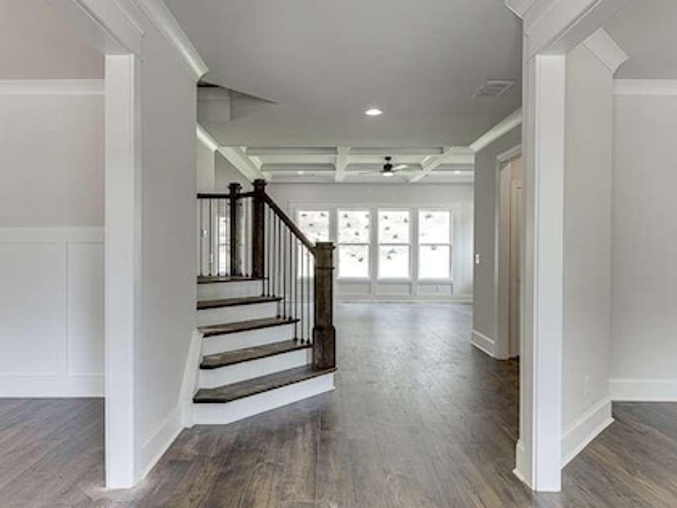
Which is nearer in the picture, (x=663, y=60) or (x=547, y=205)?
(x=547, y=205)

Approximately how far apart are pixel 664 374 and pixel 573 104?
255 centimetres

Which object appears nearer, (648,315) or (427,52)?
(427,52)

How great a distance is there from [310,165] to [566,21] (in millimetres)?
7389

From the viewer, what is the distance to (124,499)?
101 inches

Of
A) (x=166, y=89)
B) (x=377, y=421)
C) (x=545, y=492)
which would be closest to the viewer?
(x=545, y=492)

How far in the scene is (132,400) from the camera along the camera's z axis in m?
2.71

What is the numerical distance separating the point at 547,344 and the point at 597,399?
1.21m

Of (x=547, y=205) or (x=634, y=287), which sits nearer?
(x=547, y=205)

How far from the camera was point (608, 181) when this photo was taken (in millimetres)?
3680

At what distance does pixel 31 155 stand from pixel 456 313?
774 centimetres

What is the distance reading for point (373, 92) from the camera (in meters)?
4.52

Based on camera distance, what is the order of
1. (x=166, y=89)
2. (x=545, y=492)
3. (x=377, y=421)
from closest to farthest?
1. (x=545, y=492)
2. (x=166, y=89)
3. (x=377, y=421)

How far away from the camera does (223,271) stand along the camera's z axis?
767 cm

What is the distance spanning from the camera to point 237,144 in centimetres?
647

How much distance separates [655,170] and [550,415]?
2.62m

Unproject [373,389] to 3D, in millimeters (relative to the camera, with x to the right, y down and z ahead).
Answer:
(300, 1198, 4681)

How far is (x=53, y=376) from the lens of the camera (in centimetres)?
424

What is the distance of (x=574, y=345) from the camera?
3.24 metres

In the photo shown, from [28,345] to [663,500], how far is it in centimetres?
446

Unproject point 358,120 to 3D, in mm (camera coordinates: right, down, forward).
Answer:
(203, -1399, 5498)

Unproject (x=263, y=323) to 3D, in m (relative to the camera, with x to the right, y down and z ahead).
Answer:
(-0.66, 0.60, 4.57)

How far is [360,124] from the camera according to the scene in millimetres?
5706
